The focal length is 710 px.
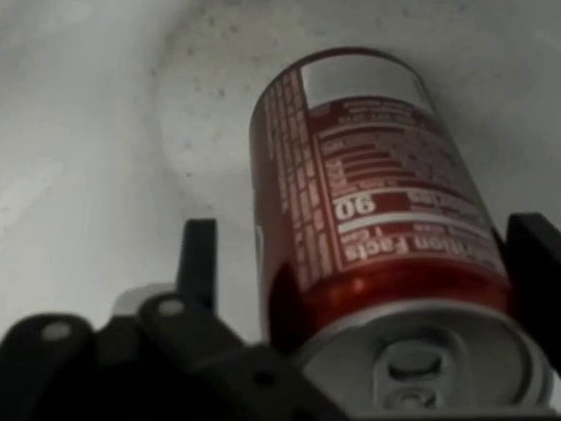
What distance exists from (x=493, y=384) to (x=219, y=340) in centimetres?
6.6

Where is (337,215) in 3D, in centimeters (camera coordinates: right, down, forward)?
(1.2, 0.1, 14.8)

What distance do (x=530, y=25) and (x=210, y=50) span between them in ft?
0.312

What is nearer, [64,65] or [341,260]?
[341,260]

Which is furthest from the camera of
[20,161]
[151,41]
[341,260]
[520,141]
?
[520,141]

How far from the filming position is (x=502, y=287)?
14.1cm

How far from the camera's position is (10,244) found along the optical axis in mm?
180

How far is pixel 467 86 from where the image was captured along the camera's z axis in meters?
0.224

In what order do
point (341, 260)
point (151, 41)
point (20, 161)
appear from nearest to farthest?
point (341, 260), point (20, 161), point (151, 41)

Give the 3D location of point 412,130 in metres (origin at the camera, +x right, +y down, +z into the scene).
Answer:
(0.031, -0.019, 0.168)

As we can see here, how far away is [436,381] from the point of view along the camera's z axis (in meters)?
0.143

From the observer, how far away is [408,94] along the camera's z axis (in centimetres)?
18.4

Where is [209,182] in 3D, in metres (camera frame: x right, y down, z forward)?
(-0.024, -0.010, 0.239)

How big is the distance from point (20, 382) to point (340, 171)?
83 millimetres

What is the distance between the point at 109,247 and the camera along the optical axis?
8.99 inches

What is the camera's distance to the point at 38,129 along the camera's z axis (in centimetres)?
17.6

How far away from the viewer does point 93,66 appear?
19.7cm

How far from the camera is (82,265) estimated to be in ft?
0.707

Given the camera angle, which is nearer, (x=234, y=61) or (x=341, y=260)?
(x=341, y=260)

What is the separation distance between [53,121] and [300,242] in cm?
8.1

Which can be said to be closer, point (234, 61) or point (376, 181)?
point (376, 181)

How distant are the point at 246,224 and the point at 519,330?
0.408 feet

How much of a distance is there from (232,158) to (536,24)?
0.101 m
